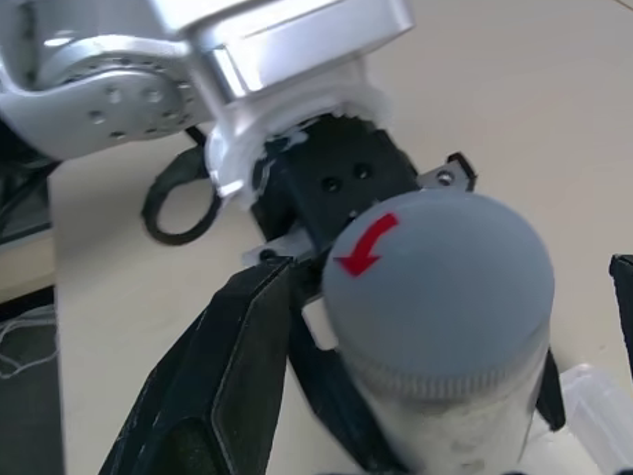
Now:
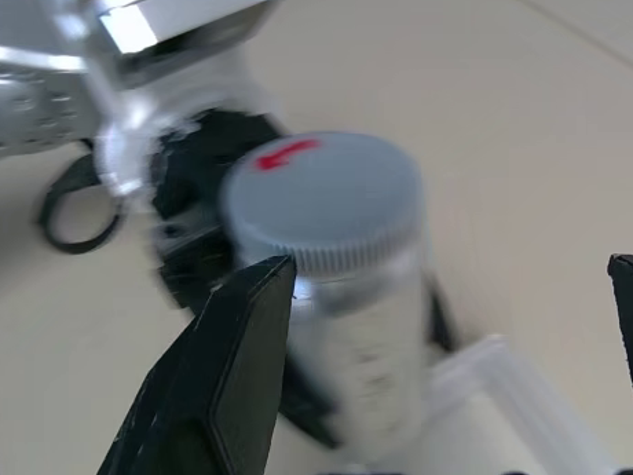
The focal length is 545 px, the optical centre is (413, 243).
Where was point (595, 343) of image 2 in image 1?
out of view
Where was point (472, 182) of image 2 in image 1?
[563, 196]
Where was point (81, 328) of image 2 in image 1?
[172, 319]
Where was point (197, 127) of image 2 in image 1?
[304, 137]
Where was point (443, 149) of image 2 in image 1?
[534, 159]
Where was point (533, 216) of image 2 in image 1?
[628, 237]
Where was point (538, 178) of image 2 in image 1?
out of view
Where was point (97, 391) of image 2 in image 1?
hidden
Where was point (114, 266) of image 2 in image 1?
[204, 260]
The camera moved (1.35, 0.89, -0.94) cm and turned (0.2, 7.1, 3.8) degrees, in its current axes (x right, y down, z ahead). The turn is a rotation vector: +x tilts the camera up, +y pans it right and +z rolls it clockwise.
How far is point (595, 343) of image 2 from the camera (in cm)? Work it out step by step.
Match in image 1: out of view, so can't triangulate
Depth by eye ≈ 34.2 cm
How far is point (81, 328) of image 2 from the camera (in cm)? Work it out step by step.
Match in image 1: (172, 319)
Lens distortion: small
Corrected for the turn = (172, 319) rotated by (-0.2, -7.1, -3.8) degrees = (92, 345)
Parallax in y = 345 - 328 = 17 px
Pixels from centre = 345 - 243 = 102 px
Depth = (focal length · move down - pixels from centre · move ahead) / parallax = (545 · 0.89 - 102 · (-0.94)) / 17 = (485.05 - (-95.88)) / 17 = 580.93 / 17 = 34.2 cm
